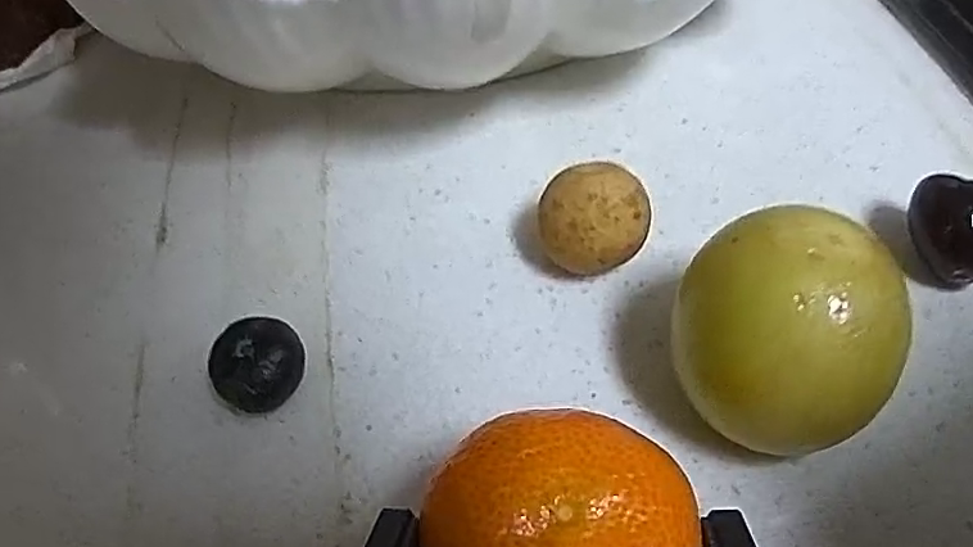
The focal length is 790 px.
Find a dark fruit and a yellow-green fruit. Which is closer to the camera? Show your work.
Dark fruit: pixel (963, 224), depth: about 17.2 cm
Yellow-green fruit: pixel (792, 310), depth: about 13.3 cm
Compare the depths: 13.3 < 17.2
Closer: yellow-green fruit
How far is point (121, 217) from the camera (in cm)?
20.4
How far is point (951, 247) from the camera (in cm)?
17.4
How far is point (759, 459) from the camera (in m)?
0.158
